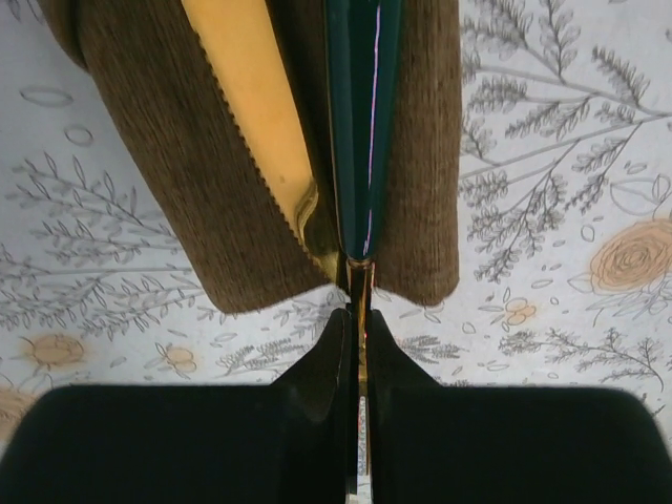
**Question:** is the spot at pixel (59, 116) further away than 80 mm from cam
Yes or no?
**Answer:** Yes.

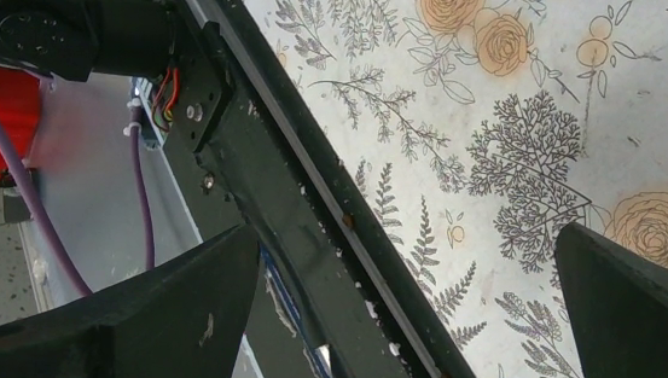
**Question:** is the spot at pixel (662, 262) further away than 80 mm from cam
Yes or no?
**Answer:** Yes.

